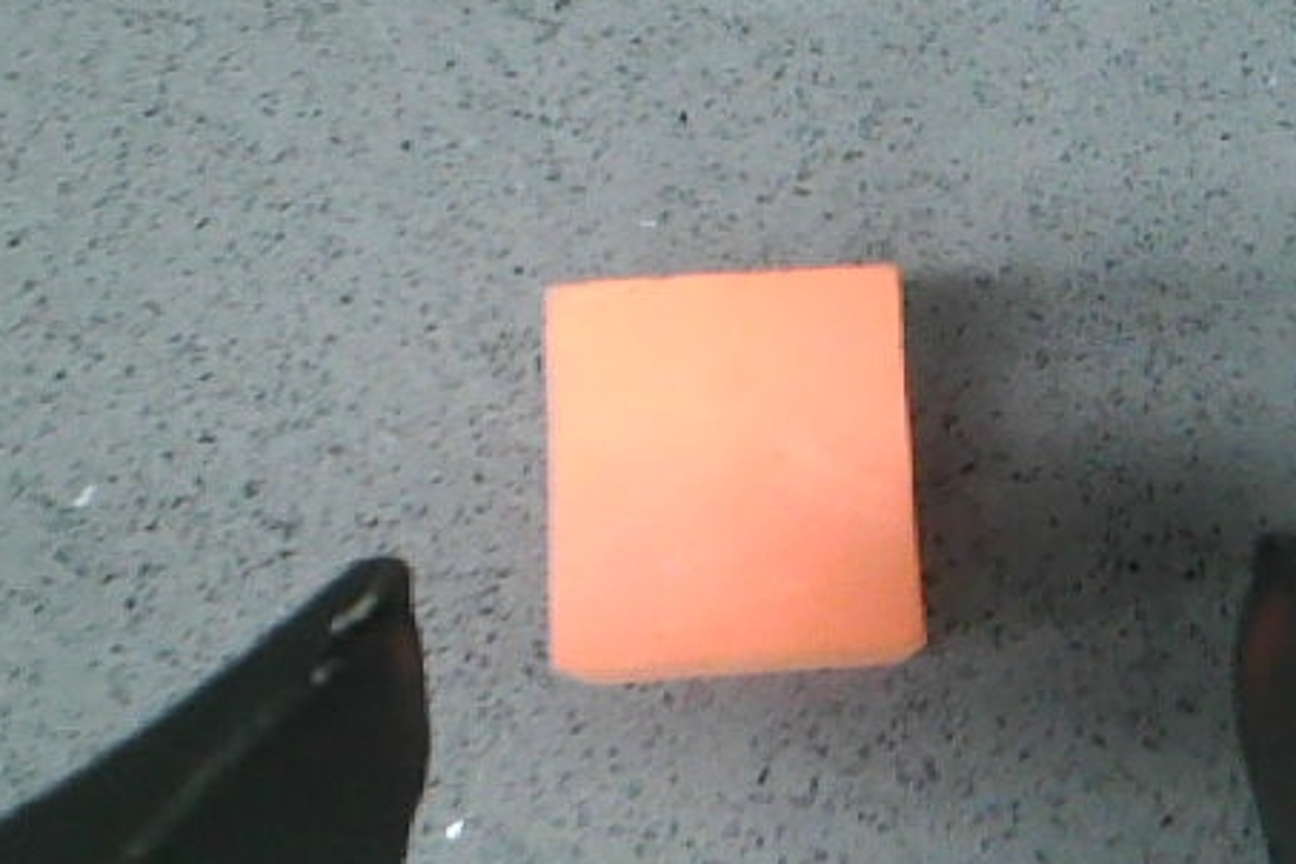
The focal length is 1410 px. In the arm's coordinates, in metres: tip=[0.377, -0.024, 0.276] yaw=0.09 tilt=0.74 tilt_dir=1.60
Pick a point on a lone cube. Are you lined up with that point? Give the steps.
Lone cube: pixel (736, 473)
Spot straight below the gripper: (817, 758)
Gap right in the picture ≈ -0.013 m
Gap up in the picture ≈ 0.040 m
Picture right, in the arm's axes = (cos(yaw), sin(yaw)) = (cos(0.09), sin(0.09)) = (0.996, 0.090)
Picture up, in the arm's axes = (-sin(yaw), cos(yaw)) = (-0.090, 0.996)
Move = gap right * picture right + gap up * picture up = -0.013 * (0.996, 0.090) + 0.040 * (-0.090, 0.996) = (-0.017, 0.039) m
New position = tip + move = (0.377, -0.024) + (-0.017, 0.039) = (0.360, 0.015) m
Distance to move = sqrt((-0.017)^2 + 0.039^2) = 0.043 m
Lined up (within 0.02 m)? 0.043 >= 0.02, so no
